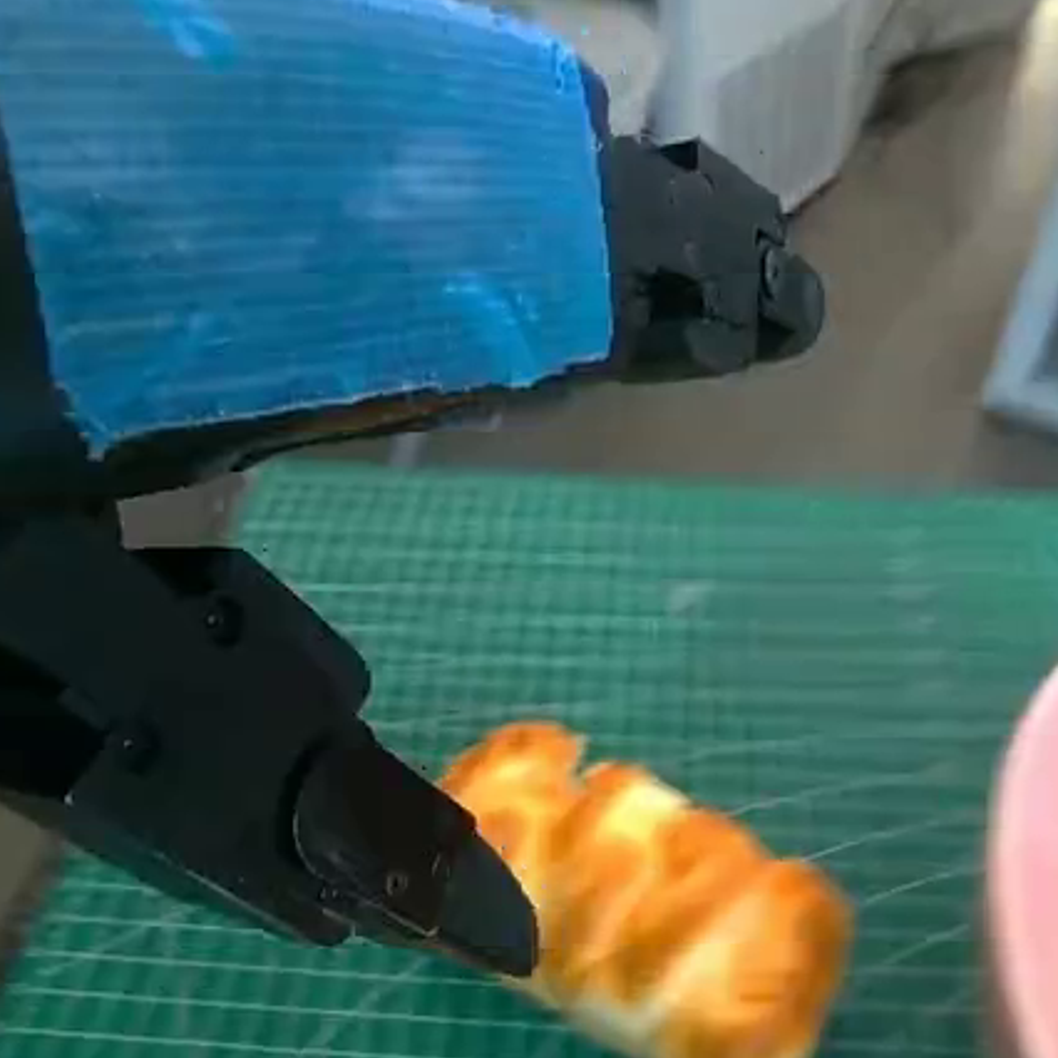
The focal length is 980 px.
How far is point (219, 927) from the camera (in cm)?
27.3
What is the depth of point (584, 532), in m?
0.388
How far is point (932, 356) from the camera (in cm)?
157.4
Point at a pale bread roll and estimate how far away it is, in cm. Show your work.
Pixel: (689, 947)
Edges: (569, 1020), (691, 803)
Size in pixels = sqrt((691 - 569)^2 + (1020 - 803)^2) = 249 px
True size ≈ 6.1 cm
Depth = focal length * true size / size in pixels = 980 * 6.1 / 249 = 24.0 cm
